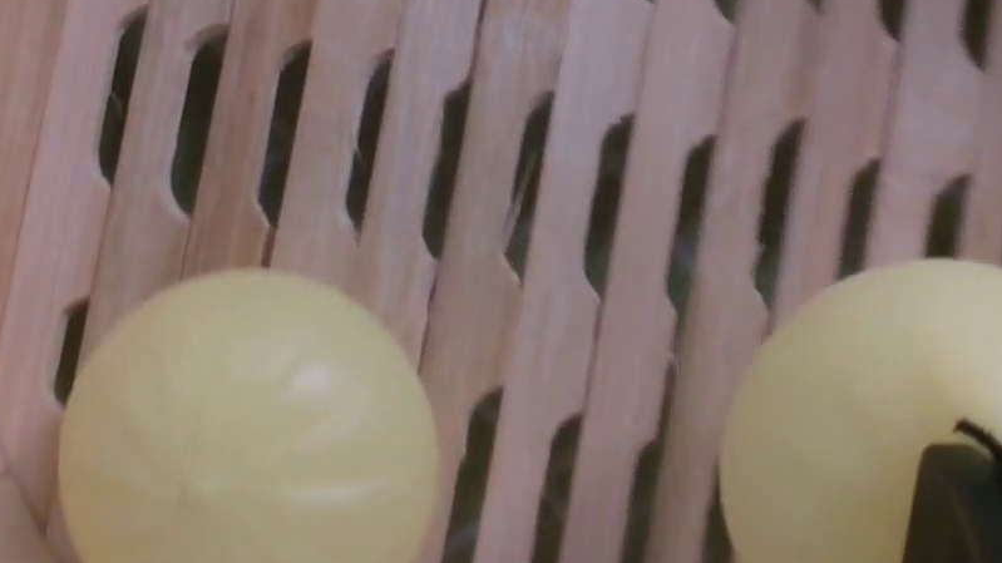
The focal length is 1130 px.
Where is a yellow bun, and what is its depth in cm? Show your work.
Position in the image: (247, 424)
Endpoints: (75, 542), (422, 391)
Apparent size = √((422 − 75)² + (542 − 391)²) = 378 px
True size ≈ 5.2 cm
Depth = focal length × true size / apparent size = 1130 × 5.2 / 378 = 15.5 cm
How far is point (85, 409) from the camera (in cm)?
15.7
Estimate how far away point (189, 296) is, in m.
0.159
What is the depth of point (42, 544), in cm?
17.7
